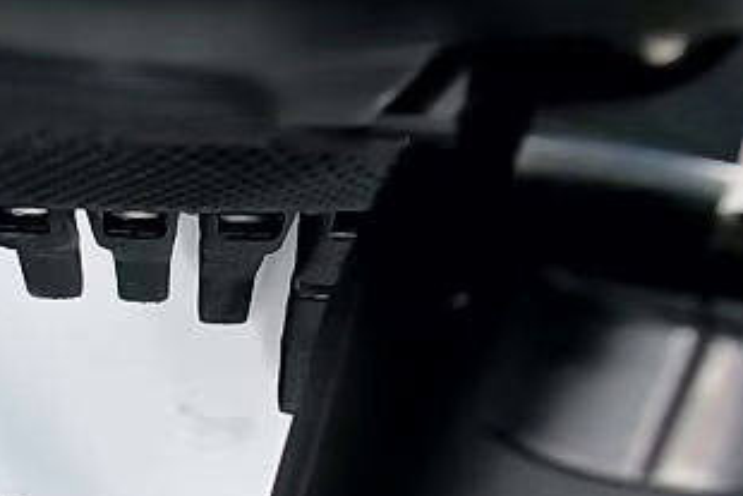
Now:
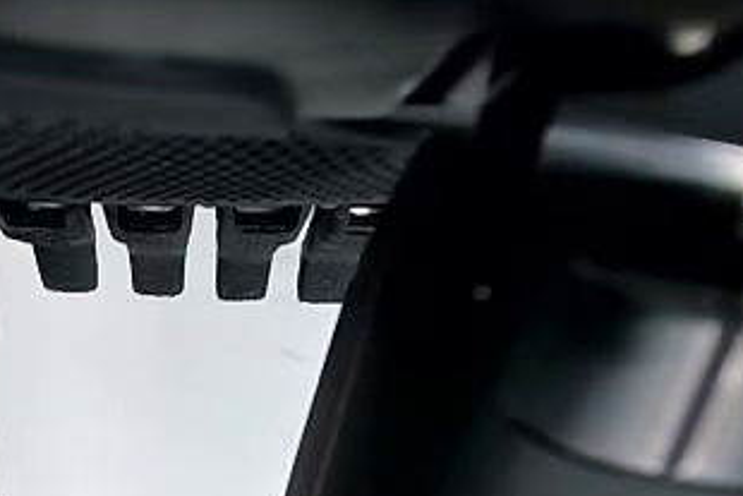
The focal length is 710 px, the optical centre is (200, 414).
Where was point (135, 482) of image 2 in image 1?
[19, 336]
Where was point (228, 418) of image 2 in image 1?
hidden
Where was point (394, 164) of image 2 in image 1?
on the gripper
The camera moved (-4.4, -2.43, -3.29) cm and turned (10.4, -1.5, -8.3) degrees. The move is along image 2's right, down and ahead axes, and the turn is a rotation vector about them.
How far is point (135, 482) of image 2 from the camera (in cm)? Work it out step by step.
Same point in image 1: (19, 336)
Lens distortion: small
Without the rotation = (19, 336) rotated by (-10.4, 1.5, 8.3) degrees = (43, 441)
Parallax in x = 43 - 135 = -92 px
Pixels from centre = 43 - 200 = -157 px
Depth = (focal length * move right - pixels from centre * move ahead) / parallax = (710 * (-4.4) - (-157) * (-3.29)) / (-92) = (-3124 - 516.53) / (-92) = -3640.53 / (-92) = 39.6 cm
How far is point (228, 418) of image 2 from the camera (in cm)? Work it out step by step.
Same point in image 1: hidden, so can't triangulate
Depth ≈ 30.5 cm
